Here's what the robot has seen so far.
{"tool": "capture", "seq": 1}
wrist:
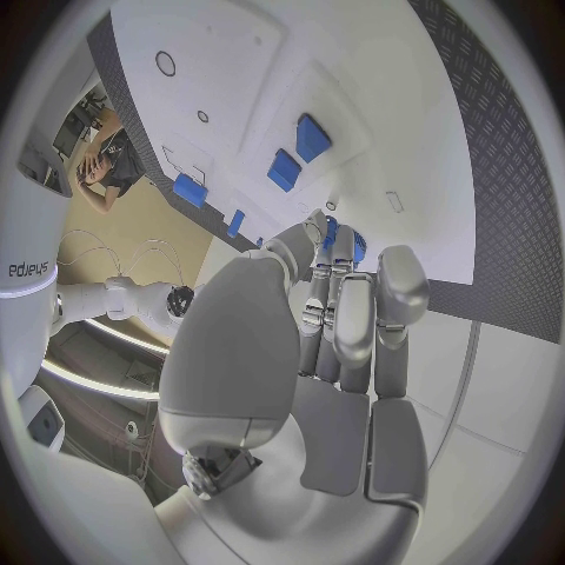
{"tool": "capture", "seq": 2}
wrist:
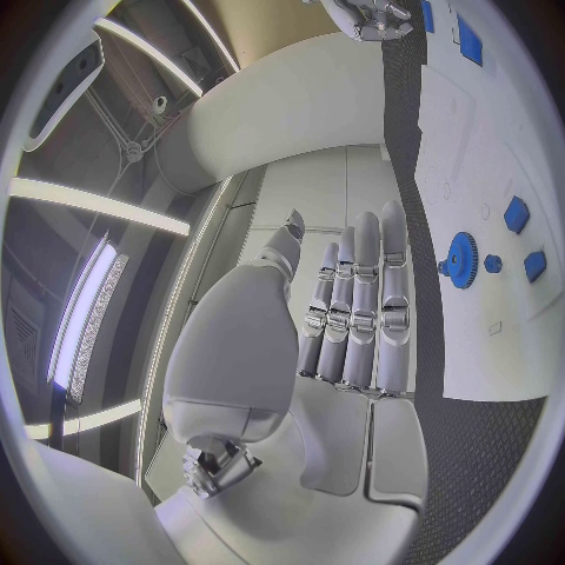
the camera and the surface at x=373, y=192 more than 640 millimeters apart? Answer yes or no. Yes.
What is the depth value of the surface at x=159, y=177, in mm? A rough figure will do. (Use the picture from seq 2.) 1253 millimeters.
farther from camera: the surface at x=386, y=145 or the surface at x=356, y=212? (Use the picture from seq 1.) The surface at x=356, y=212.
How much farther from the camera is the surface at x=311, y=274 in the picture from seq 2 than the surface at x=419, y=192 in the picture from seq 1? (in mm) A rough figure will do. 914 millimeters.
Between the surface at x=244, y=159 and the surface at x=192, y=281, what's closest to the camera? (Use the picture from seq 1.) The surface at x=244, y=159.
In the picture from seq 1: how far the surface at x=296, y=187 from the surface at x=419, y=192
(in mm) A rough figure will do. 106 millimeters.
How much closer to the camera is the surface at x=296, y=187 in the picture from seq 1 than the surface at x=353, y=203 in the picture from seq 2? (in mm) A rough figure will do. 916 millimeters.
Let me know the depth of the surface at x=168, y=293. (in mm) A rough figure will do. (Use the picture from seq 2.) 1156 millimeters.
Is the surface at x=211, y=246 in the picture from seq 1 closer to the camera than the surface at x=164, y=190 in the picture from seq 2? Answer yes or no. No.
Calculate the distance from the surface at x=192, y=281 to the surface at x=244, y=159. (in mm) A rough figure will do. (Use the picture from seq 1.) 2515 millimeters.
